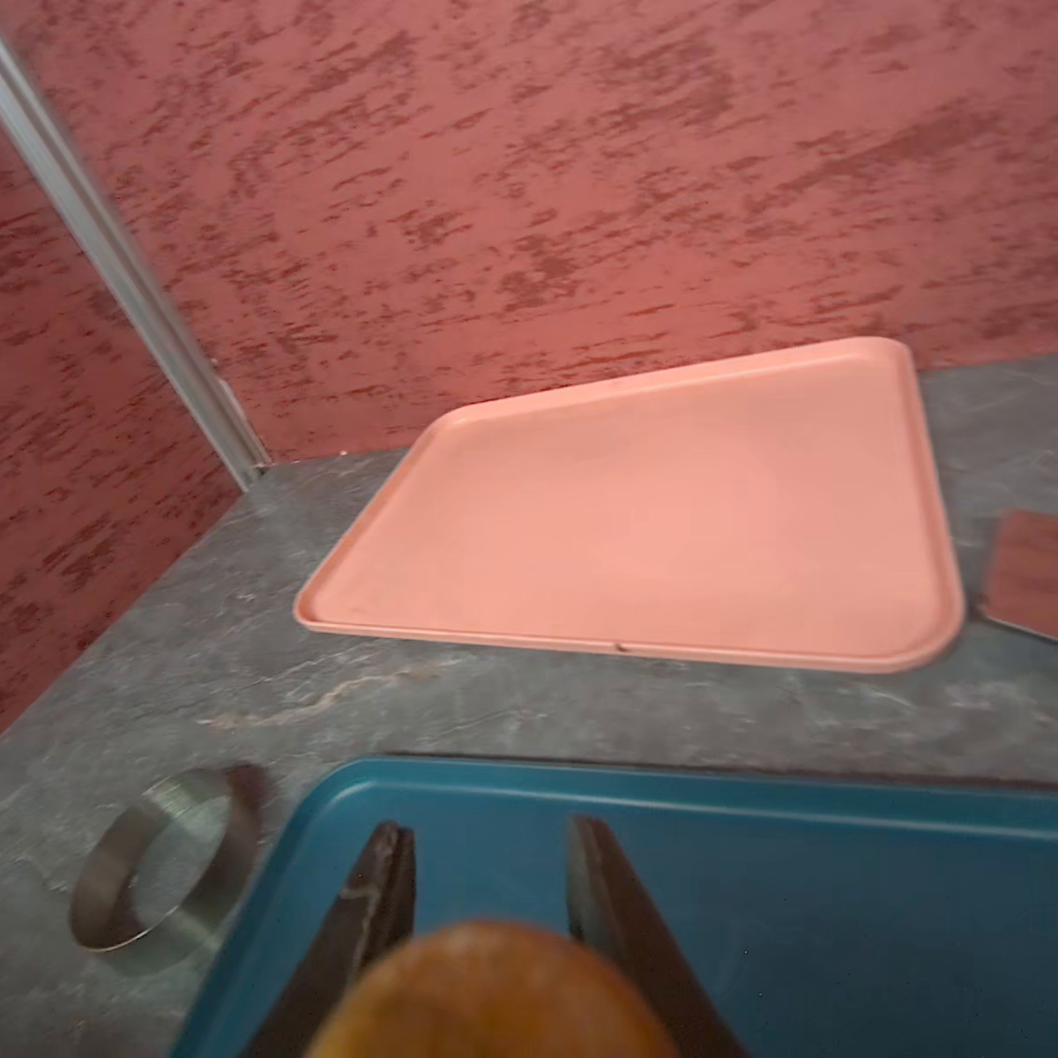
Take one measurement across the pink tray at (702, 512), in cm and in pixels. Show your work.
Physical size ≈ 38.9 cm
Edge pixels: (297, 598), (938, 493)
Size in pixels = √((938 − 297)² + (598 − 493)²) = 650 px
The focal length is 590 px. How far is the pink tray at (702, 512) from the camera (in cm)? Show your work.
Distance from the camera = focal length × physical size / size in pixels = 590 × 38.9 / 650 = 35.3 cm
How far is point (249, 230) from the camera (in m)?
0.56
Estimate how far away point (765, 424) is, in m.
0.39
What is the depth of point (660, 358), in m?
0.47
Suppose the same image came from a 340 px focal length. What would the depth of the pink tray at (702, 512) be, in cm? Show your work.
Distance from the camera = focal length × physical size / size in pixels = 340 × 38.9 / 650 = 20.3 cm
